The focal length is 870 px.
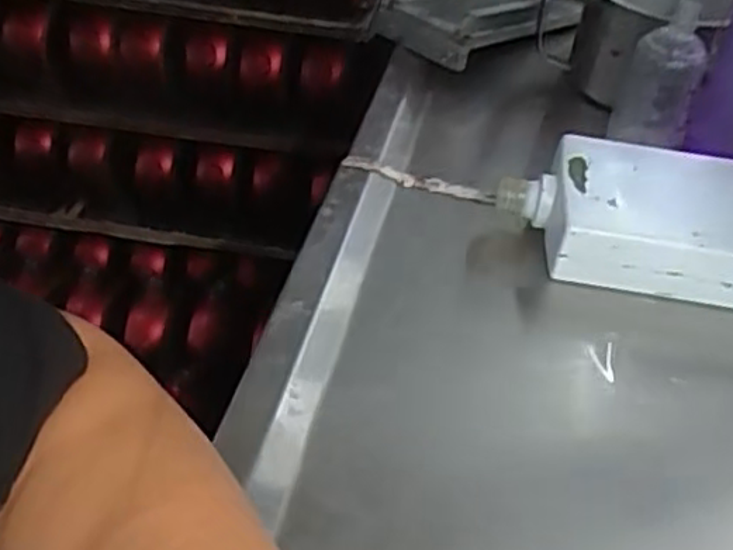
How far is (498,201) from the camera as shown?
0.59 meters

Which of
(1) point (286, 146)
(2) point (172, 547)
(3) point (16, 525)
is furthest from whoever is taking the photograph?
(1) point (286, 146)

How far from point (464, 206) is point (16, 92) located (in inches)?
30.03

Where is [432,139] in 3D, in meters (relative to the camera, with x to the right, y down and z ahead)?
(0.056, -0.114, 0.736)

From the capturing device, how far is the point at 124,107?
44.53 inches

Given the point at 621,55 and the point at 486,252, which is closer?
the point at 486,252

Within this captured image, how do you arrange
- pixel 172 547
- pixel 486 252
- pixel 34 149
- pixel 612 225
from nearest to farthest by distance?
1. pixel 172 547
2. pixel 612 225
3. pixel 486 252
4. pixel 34 149

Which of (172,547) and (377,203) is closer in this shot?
(172,547)

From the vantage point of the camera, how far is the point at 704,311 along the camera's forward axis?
569mm

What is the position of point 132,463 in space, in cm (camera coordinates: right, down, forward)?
(-7.4, 6.0, 27.5)

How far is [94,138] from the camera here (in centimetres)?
116.5

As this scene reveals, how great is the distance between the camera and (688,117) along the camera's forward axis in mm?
710

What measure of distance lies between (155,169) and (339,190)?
2.144 ft

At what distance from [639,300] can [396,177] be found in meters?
0.19

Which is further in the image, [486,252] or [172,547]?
[486,252]

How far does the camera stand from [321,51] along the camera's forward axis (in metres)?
1.00

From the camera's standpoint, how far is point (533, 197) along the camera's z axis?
57.8 centimetres

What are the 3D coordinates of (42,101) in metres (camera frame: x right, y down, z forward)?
(-0.425, -0.227, 1.141)

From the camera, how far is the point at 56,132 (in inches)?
46.04

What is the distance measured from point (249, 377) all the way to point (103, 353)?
17.4 centimetres

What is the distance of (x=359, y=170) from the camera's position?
0.63 meters

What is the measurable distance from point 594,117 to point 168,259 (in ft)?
2.37
